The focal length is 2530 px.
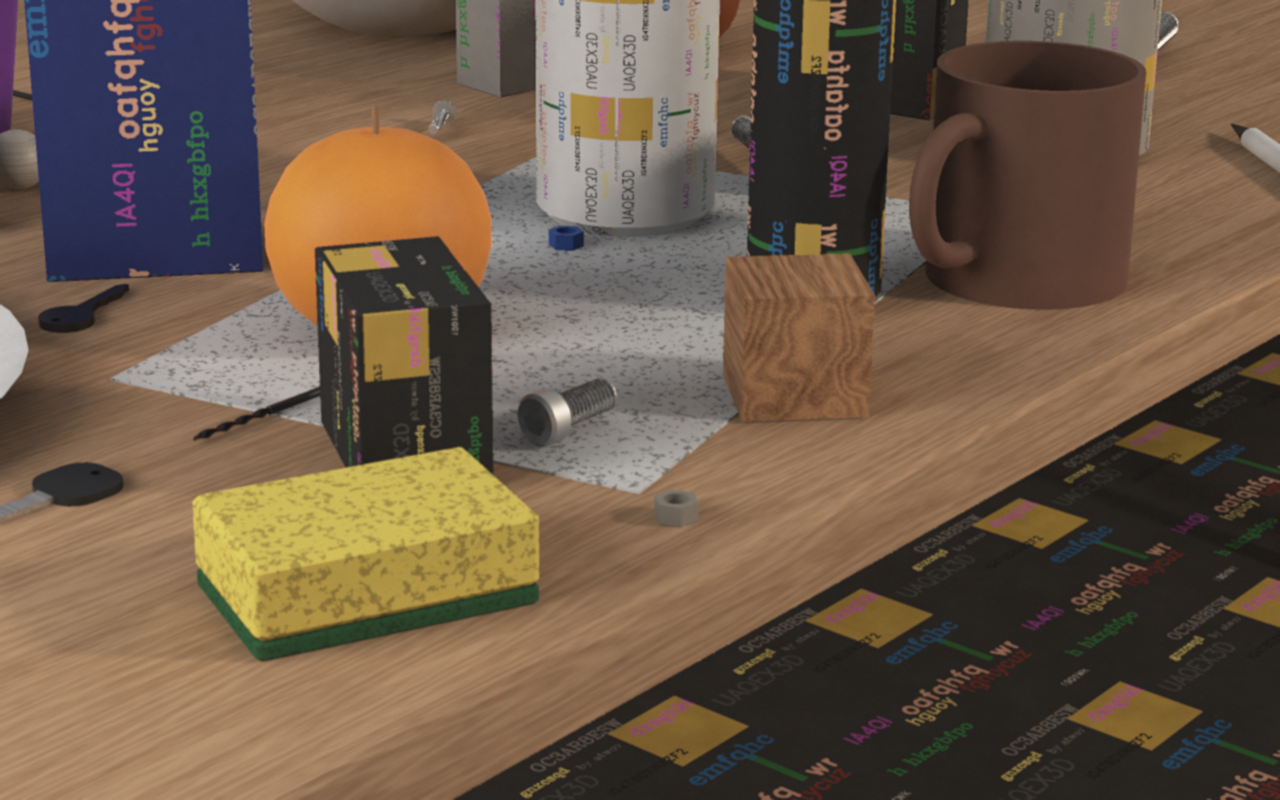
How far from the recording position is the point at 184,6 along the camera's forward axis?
3.191ft

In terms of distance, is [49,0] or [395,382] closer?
[395,382]

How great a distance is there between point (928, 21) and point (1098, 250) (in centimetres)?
26.9

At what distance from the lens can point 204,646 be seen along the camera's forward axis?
0.72 meters

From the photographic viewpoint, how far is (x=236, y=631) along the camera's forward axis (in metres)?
0.72

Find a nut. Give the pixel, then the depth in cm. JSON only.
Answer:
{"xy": [676, 508], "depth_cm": 79.4}

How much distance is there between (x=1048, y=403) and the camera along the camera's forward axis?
2.965ft

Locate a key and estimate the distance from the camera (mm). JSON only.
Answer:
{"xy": [78, 313], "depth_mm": 961}

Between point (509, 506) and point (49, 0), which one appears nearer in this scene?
point (509, 506)

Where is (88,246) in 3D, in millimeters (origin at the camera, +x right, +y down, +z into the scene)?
(-218, -61, 1001)

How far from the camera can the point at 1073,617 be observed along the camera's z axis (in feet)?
7.23

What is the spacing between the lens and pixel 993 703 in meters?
2.06

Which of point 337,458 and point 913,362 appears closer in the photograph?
point 337,458

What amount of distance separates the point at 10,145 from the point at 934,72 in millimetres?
439

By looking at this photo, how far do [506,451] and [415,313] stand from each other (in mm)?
78

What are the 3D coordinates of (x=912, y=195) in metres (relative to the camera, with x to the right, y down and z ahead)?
(0.103, -0.077, 0.955)

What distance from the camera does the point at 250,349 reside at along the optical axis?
935 millimetres

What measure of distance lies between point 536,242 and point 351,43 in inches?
14.05

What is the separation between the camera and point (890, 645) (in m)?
2.15
